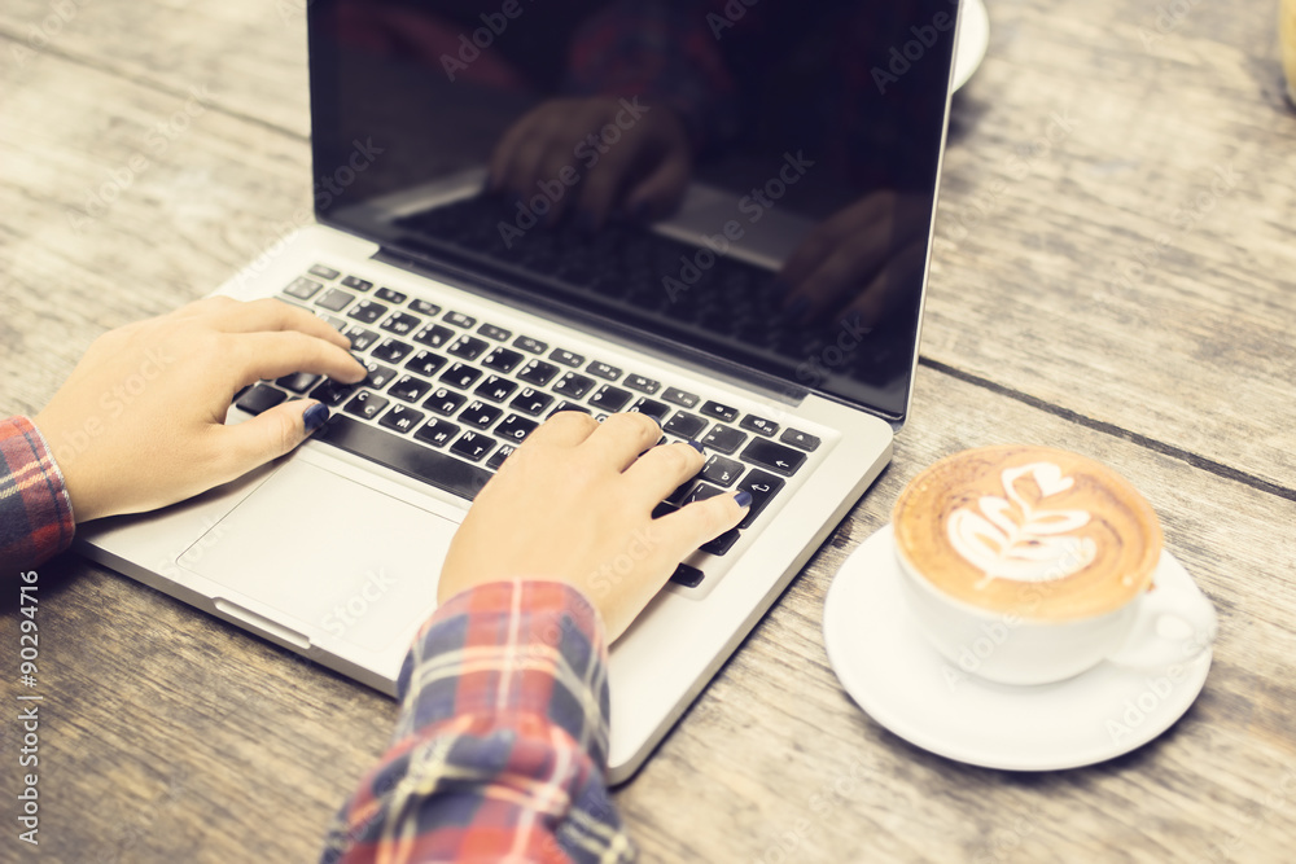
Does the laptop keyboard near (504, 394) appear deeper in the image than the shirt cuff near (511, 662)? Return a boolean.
True
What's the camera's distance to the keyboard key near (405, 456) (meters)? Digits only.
0.756
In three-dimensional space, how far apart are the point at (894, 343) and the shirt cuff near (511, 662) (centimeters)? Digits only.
22.4
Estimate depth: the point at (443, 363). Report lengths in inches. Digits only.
31.6
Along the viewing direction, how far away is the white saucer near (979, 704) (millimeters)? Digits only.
654
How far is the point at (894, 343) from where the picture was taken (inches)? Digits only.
29.2
